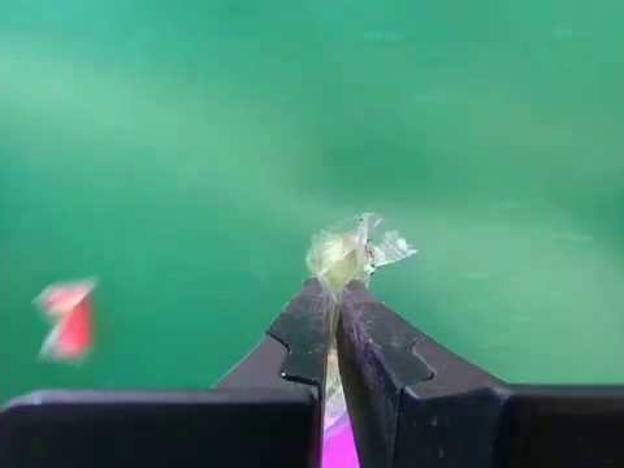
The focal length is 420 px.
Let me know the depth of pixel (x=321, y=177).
Its depth is about 30 centimetres.
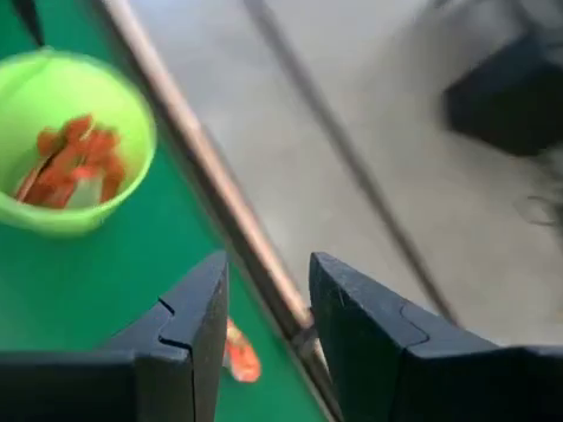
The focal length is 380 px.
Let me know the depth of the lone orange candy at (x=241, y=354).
Its depth is about 39 centimetres.
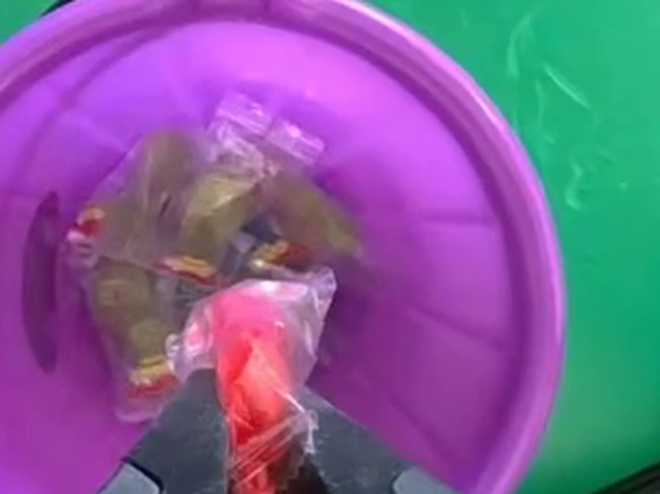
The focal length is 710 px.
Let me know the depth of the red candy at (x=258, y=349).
Its depth is about 11 centimetres.
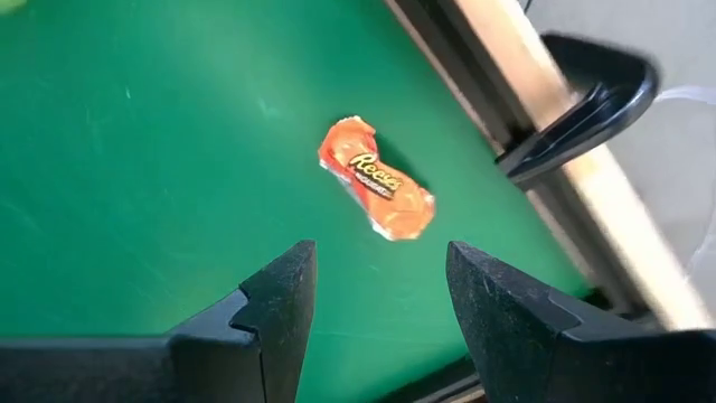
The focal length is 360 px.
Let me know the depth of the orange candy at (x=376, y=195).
Its depth is about 20 centimetres.
